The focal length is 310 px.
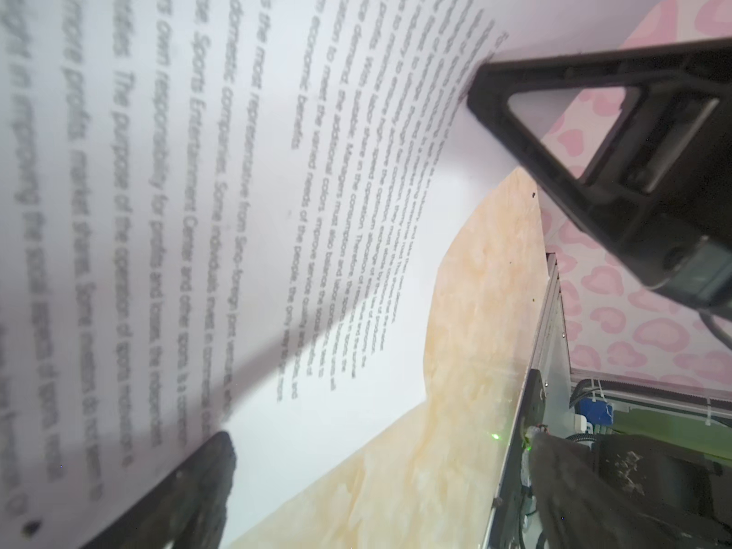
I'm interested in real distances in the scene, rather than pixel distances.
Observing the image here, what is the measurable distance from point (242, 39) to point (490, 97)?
0.280 feet

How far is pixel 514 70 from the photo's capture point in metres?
0.108

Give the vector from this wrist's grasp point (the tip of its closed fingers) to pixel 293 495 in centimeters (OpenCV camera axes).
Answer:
(-3.1, 3.1, 2.8)

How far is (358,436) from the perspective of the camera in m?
0.150

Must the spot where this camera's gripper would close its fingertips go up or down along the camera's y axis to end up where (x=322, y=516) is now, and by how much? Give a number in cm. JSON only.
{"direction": "down", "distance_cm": 4.7}

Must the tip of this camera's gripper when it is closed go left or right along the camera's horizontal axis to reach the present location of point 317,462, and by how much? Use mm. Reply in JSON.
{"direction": "left", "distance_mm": 23}

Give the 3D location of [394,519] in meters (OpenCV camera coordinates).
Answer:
(0.016, 0.130, 0.173)

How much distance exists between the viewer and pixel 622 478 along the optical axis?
26.3 cm

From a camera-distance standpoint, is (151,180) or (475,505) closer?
(151,180)

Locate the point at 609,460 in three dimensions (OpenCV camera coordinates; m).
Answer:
(0.231, 0.165, 0.280)

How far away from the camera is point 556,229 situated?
0.506 metres

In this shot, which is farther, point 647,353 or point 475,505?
point 647,353

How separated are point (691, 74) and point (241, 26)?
0.429 feet

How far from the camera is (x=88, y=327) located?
3.01 inches

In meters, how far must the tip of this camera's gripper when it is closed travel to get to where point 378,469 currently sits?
0.082

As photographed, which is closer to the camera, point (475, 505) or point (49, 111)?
point (49, 111)

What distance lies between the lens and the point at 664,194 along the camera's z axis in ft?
0.319

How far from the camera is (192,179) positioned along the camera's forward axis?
0.088m

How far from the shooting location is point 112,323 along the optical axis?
8.0cm

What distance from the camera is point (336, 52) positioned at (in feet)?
0.335

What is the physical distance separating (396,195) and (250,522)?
0.132 meters

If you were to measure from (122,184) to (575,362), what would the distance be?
0.768 metres

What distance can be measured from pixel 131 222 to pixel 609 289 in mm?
649

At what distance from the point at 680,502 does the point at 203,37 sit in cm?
41.0

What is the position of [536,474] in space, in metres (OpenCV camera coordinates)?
(0.051, 0.056, 0.090)

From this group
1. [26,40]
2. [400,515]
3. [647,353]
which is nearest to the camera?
[26,40]

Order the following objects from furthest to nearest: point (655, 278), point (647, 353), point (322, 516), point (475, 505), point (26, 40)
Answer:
1. point (647, 353)
2. point (475, 505)
3. point (322, 516)
4. point (655, 278)
5. point (26, 40)
